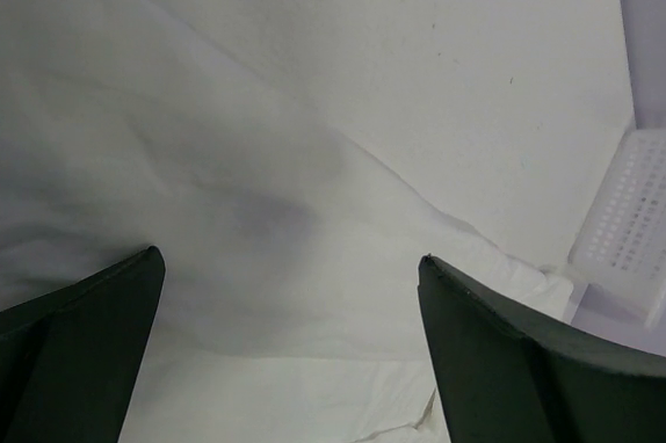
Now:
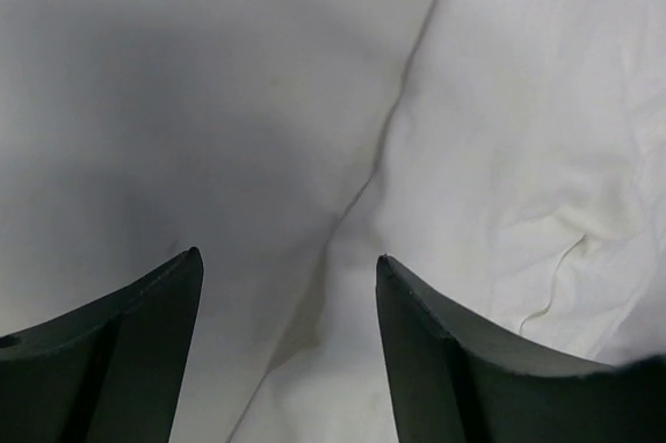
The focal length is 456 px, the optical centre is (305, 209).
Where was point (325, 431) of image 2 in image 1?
[362, 402]
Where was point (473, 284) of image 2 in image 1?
hidden
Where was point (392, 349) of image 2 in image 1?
on the gripper
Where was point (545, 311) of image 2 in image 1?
hidden
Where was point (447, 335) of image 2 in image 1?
on the gripper
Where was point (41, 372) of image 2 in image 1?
on the gripper
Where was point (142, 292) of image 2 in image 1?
on the gripper
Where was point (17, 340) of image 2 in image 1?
on the gripper
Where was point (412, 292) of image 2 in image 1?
on the gripper
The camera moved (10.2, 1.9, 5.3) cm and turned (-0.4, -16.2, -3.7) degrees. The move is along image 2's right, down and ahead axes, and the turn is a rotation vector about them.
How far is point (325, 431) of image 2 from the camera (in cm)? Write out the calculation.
Match in image 1: (362, 402)
Lens distortion: small
Corrected for the turn = (362, 402) rotated by (0.4, 16.2, 3.7) degrees = (487, 421)
Shift in x = 487 - 325 = 162 px
Pixels from centre = 487 - 305 = 182 px
Depth = (focal length · move right - pixels from centre · move ahead) / shift = (456 · 10.2 - 182 · 5.3) / 162 = (4651.2 - 964.6) / 162 = 3686.6 / 162 = 22.8 cm
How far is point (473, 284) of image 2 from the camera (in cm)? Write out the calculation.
Match in image 1: hidden, so can't triangulate
Estimated depth ≈ 23.8 cm
